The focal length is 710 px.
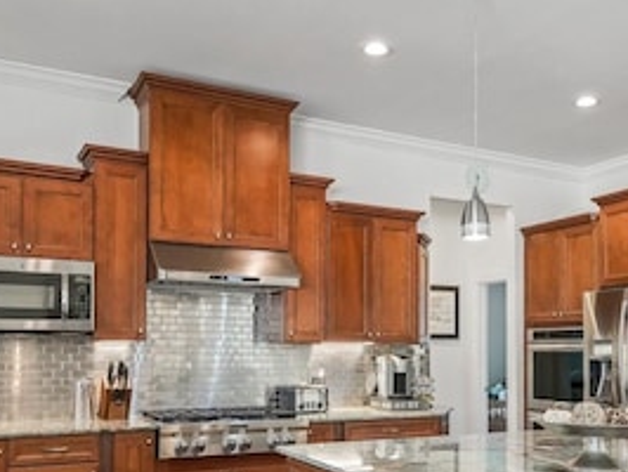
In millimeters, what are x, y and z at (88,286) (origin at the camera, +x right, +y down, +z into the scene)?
(-1279, 315, 4186)

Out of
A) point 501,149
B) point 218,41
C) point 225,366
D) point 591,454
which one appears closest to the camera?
point 591,454

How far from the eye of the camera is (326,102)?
4992 mm

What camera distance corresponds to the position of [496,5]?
357cm

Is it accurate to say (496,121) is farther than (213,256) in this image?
Yes

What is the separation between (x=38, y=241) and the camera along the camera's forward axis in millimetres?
4166

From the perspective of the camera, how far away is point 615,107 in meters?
4.94

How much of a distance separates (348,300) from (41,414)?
2.12 meters

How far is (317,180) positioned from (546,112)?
1.69 metres

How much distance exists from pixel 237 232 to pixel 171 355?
0.92 m

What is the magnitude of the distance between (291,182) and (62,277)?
156cm

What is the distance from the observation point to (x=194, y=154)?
451 centimetres

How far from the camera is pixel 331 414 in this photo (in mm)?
4774

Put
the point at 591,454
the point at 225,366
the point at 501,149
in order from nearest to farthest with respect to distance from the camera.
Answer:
1. the point at 591,454
2. the point at 225,366
3. the point at 501,149

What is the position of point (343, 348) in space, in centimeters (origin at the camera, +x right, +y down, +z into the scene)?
(23, 86, 526)

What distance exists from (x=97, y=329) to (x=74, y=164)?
108cm

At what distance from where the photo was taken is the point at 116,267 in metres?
4.32

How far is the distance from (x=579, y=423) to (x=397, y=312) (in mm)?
2885

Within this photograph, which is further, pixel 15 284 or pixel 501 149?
pixel 501 149

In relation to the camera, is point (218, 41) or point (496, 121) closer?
point (218, 41)

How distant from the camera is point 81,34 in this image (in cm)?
403

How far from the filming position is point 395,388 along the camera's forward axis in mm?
5103

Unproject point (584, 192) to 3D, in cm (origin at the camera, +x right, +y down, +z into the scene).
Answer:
(250, -38, 651)
